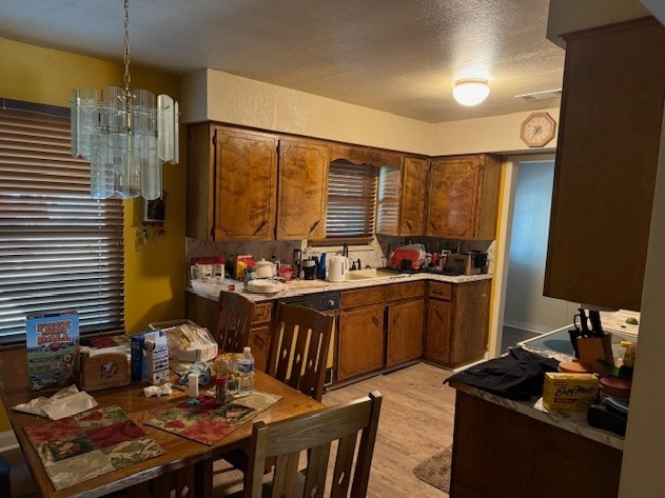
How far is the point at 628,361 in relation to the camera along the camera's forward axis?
1787mm

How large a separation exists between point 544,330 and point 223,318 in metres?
4.75

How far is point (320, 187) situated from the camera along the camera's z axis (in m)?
3.87

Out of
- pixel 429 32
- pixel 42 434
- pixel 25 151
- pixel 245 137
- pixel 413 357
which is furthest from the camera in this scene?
pixel 413 357

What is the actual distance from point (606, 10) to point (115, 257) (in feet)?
9.93

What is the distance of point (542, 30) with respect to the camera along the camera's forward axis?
221cm

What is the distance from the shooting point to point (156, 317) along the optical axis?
3.36m

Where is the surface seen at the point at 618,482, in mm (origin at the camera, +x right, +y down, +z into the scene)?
(935, 766, 1480)

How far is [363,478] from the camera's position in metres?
1.35

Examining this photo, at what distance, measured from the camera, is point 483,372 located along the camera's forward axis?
1.91 meters

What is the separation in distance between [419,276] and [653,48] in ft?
10.2

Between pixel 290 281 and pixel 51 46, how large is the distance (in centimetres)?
225

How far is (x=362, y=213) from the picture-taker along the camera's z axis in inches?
184

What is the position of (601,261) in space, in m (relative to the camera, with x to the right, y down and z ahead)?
(0.91, 0.04, 1.53)

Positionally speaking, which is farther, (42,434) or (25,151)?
(25,151)

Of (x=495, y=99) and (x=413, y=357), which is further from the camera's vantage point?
(x=413, y=357)

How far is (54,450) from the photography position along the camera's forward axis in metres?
1.38

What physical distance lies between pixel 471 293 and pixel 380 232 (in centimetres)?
110

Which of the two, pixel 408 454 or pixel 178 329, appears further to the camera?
pixel 408 454

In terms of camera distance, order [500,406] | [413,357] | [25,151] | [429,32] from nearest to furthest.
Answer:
1. [500,406]
2. [429,32]
3. [25,151]
4. [413,357]

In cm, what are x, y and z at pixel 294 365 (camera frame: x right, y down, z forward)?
(-19, 58, 222)

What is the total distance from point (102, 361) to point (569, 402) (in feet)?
5.86

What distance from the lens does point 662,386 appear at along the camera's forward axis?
1.22 m
